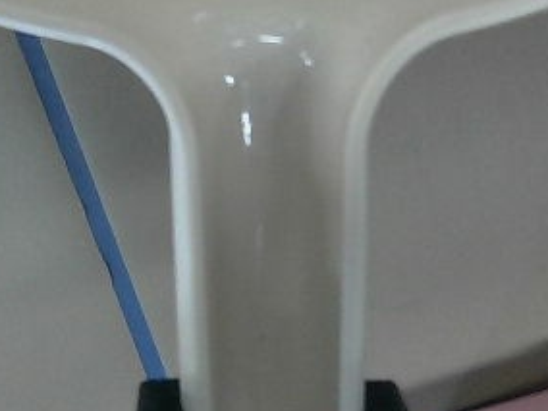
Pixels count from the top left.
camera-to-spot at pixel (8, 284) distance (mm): 422
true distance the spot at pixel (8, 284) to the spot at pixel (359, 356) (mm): 311
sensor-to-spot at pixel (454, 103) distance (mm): 382
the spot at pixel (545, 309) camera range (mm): 401
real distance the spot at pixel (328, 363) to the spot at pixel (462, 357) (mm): 278
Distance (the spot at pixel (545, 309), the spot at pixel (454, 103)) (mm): 100
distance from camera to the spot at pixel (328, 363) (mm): 146
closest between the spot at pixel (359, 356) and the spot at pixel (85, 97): spot at pixel (359, 356)
